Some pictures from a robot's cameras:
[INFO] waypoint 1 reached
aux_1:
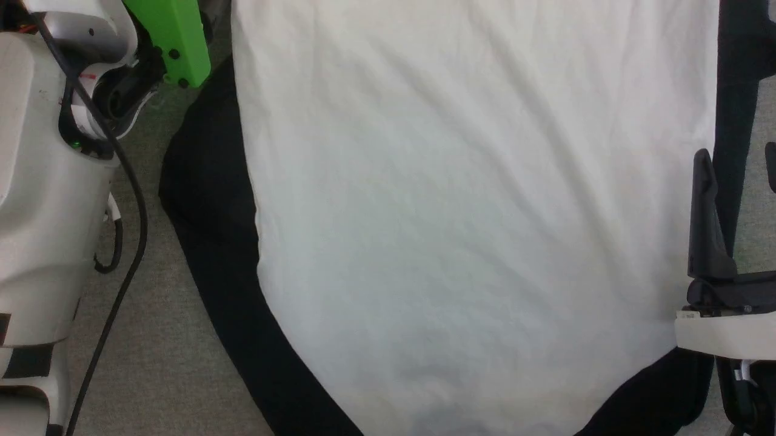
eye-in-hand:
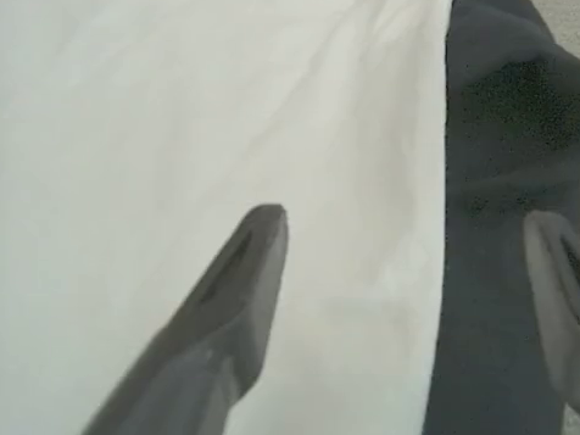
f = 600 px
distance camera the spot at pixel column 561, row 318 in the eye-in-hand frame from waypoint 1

About 8.1 centimeters.

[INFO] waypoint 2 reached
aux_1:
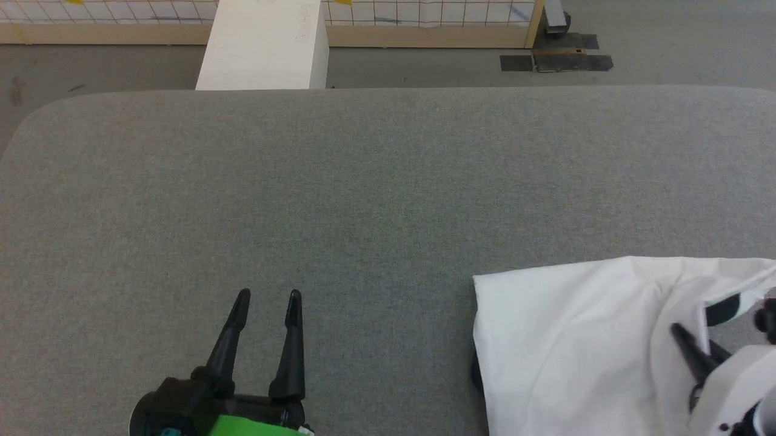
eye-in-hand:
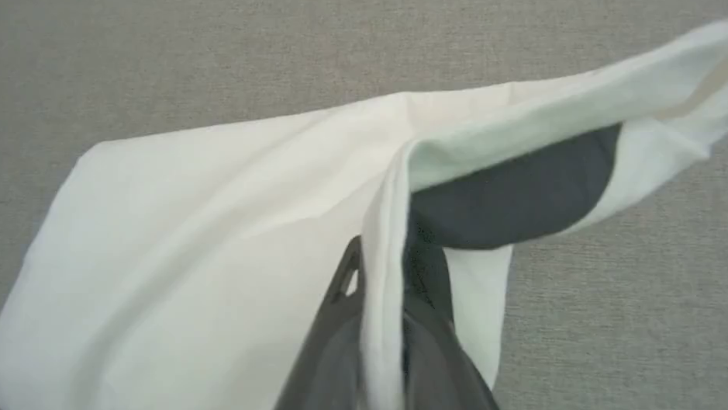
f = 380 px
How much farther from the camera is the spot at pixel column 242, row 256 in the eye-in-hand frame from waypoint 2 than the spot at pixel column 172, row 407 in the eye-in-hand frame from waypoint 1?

10.5 centimeters.

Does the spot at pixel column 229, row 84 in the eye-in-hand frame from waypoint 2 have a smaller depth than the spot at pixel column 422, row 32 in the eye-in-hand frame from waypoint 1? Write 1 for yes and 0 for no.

0

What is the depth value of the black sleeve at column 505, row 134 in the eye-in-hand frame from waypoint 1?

About 15.2 centimeters.

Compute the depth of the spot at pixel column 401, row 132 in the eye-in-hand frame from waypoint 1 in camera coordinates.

About 16.9 centimeters.

